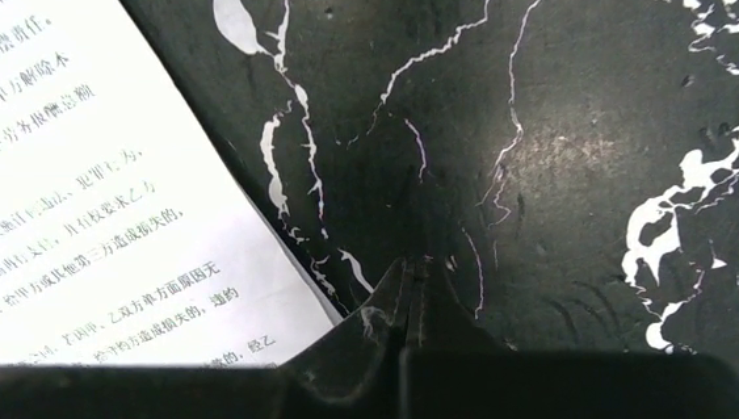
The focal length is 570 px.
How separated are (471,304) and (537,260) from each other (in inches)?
0.90

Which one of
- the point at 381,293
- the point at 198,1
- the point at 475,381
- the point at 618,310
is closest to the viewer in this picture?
the point at 475,381

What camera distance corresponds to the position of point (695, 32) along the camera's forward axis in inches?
5.11

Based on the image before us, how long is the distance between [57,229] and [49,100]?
1.35 inches

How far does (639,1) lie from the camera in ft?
0.422

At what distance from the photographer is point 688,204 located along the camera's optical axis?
0.146 m

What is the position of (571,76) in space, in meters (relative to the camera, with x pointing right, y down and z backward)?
(0.051, -0.033, -0.137)

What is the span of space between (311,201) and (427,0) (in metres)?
0.059

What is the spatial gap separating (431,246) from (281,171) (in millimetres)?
45

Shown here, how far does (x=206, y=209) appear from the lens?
156 mm

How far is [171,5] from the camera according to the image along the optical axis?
5.50 inches

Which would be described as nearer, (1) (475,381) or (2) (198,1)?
(1) (475,381)

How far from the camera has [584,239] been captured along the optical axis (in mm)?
153

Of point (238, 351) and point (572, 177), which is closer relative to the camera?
point (572, 177)

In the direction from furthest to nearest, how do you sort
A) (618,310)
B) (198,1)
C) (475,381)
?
(618,310) → (198,1) → (475,381)

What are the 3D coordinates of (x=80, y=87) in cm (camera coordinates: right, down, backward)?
(-6.9, -3.0, -14.7)

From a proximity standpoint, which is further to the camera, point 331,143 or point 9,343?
point 9,343

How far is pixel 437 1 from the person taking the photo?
5.25 inches

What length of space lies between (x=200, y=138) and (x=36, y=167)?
43 mm

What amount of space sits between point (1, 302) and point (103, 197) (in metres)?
0.045

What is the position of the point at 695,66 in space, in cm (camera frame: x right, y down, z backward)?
(8.2, -3.6, -13.3)

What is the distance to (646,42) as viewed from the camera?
0.433ft

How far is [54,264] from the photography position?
166mm
